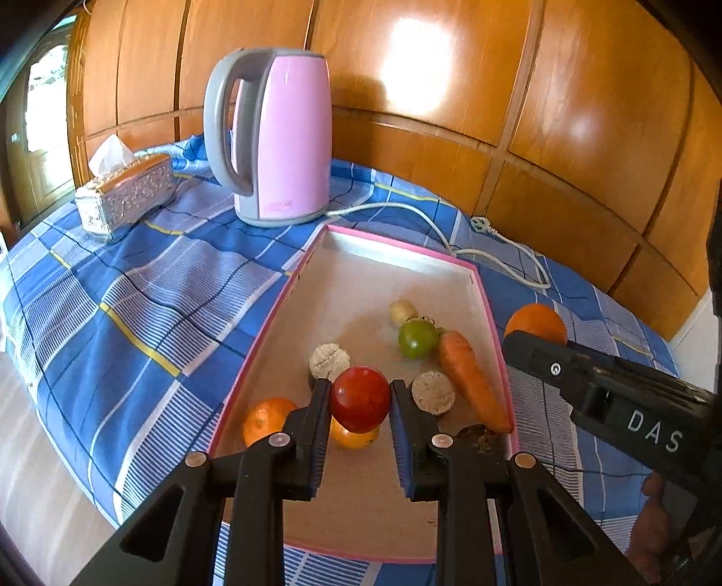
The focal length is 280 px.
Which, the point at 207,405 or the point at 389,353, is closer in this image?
the point at 207,405

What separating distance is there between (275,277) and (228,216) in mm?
174

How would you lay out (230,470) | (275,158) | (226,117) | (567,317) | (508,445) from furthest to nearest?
(567,317), (275,158), (226,117), (508,445), (230,470)

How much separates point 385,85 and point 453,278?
14.40 inches

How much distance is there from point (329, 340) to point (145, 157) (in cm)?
45.6

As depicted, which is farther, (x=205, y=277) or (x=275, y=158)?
(x=275, y=158)

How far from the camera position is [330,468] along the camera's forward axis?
15.3cm

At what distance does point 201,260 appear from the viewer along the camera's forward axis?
0.912 ft

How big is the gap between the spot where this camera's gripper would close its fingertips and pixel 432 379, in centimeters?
7.6

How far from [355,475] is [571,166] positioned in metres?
0.567

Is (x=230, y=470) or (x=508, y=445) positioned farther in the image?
(x=508, y=445)

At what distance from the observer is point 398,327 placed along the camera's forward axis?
0.829ft

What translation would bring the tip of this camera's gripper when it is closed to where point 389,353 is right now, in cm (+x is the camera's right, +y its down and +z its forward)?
(2.6, -0.2, 9.9)

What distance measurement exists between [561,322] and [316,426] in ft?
0.450

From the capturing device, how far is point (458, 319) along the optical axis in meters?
0.277

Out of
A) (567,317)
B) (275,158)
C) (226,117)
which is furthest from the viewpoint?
(567,317)

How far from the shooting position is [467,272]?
309mm

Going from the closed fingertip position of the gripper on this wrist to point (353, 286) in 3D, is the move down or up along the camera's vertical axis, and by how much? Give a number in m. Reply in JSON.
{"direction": "up", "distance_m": 0.063}

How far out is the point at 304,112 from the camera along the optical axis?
0.854 ft

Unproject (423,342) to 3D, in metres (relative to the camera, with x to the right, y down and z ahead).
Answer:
(0.052, 0.022, 0.215)

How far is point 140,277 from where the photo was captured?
9.70 inches

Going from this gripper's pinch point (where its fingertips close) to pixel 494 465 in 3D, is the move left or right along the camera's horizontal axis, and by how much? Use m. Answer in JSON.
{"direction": "right", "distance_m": 0.042}

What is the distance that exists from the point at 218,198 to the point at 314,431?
0.455 metres

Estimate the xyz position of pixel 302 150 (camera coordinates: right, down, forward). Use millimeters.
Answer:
(-69, -201, 292)

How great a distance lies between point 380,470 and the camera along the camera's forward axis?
15.8 cm

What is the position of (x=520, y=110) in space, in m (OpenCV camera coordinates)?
(0.275, -0.348, 0.315)

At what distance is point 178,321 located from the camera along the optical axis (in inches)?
8.19
